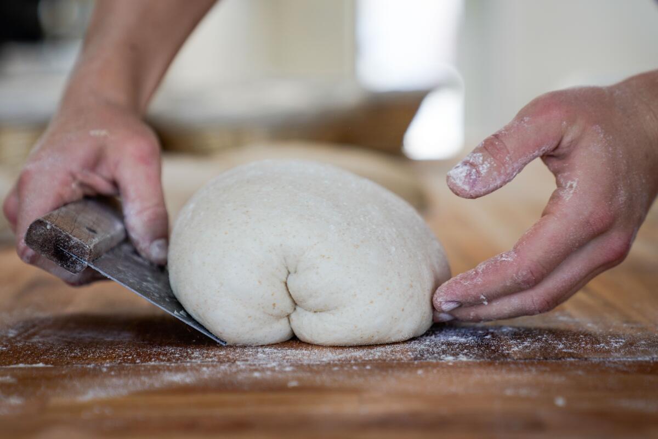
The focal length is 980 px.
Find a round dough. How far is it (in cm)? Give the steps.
Pixel: (303, 258)
Endpoints: (171, 243), (447, 274)
Apparent size = √((447 − 171)² + (274 − 243)²) = 278 px
Real size ≈ 15.2 cm
Distance from the camera = focal length × real size ÷ apparent size = 980 × 15.2 ÷ 278 = 53.6 cm
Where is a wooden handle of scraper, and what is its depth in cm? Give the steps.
Pixel: (78, 231)
Endpoints: (27, 246), (121, 218)
Apparent size = √((121 − 27)² + (246 − 218)²) = 98 px
Real size ≈ 5.4 cm
Distance from the camera = focal length × real size ÷ apparent size = 980 × 5.4 ÷ 98 = 54.0 cm
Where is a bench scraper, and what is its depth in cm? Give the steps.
Pixel: (104, 253)
Endpoints: (46, 213), (224, 342)
Apparent size = √((224 − 46)² + (342 − 213)²) = 220 px
Real size ≈ 12.4 cm
Distance from the camera = focal length × real size ÷ apparent size = 980 × 12.4 ÷ 220 = 55.2 cm
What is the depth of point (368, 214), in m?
0.552
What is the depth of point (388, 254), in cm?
53.7
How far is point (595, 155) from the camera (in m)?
0.529
